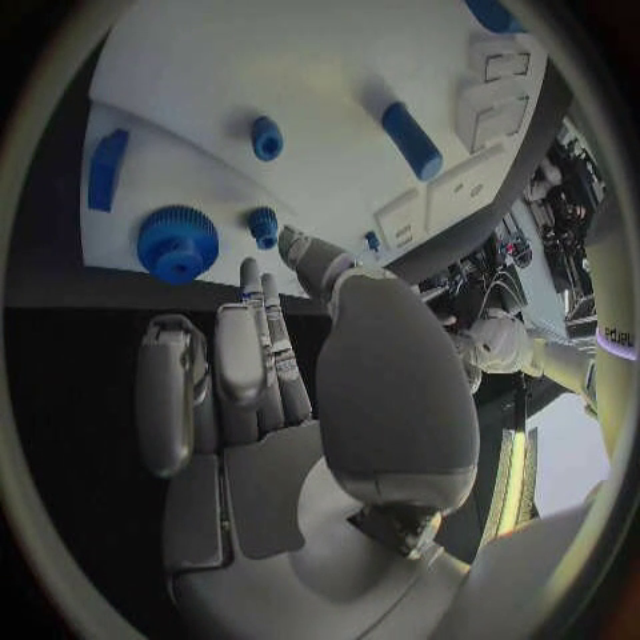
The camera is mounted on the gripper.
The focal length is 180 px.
farther item, the spot at pixel column 222, row 166 vs the spot at pixel column 316, row 171 = spot at pixel column 316, row 171
estimated depth of the small blue peg at pixel column 263, row 224 (centimeters) = 12
estimated depth of the spot at pixel column 176, row 272 (centimeters) = 11
Euclidean distance the blue gear at pixel column 176, row 243 to the small blue peg at pixel column 263, row 224 (centimeters) = 6
the spot at pixel column 203, row 258 or the spot at pixel column 167, row 242 farther away = spot at pixel column 203, row 258
the spot at pixel column 222, row 166 / the spot at pixel column 167, row 242 distance (centimeters) = 5
Euclidean the spot at pixel column 399, row 215–the spot at pixel column 316, row 171 (centimeters) = 12
the blue gear at pixel column 176, row 243/the spot at pixel column 399, row 215 farther from lens = spot at pixel column 399, row 215
